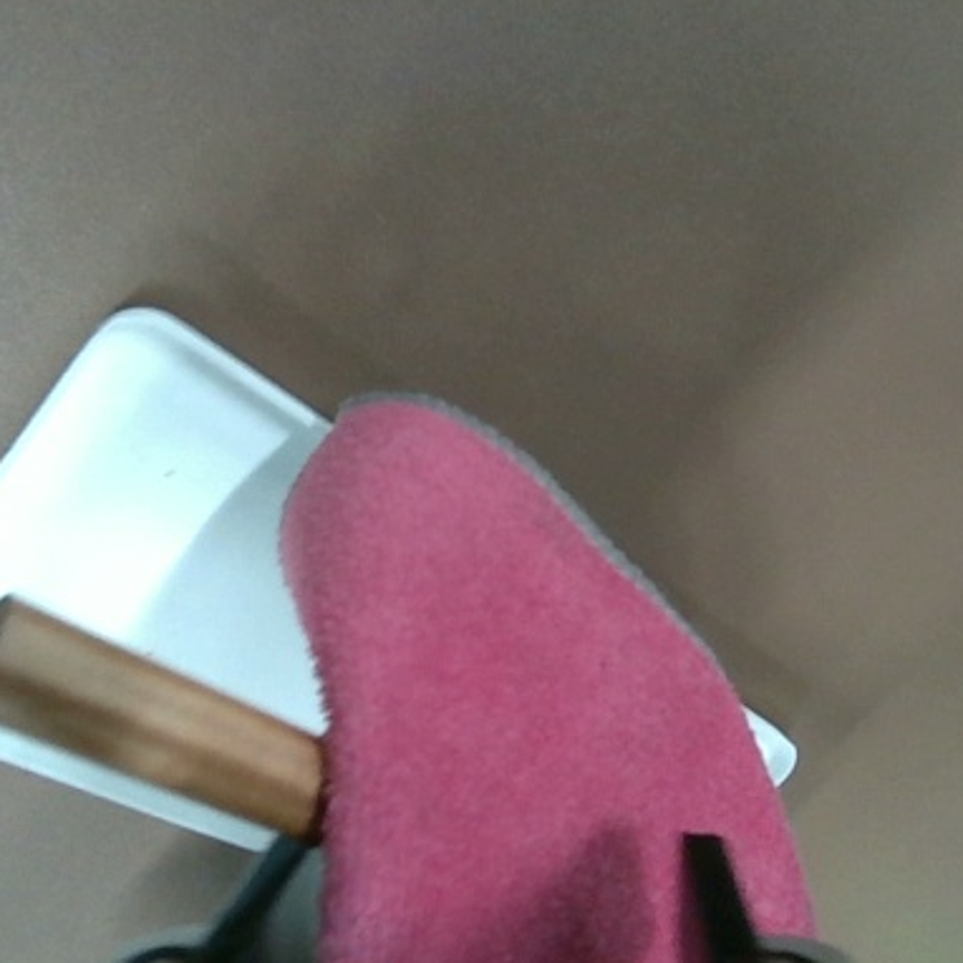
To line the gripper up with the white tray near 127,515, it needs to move 8.4 centimeters left.
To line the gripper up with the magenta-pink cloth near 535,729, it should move 0.6 centimeters right and 3.1 centimeters up.
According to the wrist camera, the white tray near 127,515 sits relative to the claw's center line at 6.4 centimeters up.
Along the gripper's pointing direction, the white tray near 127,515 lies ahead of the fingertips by 5.3 centimeters.
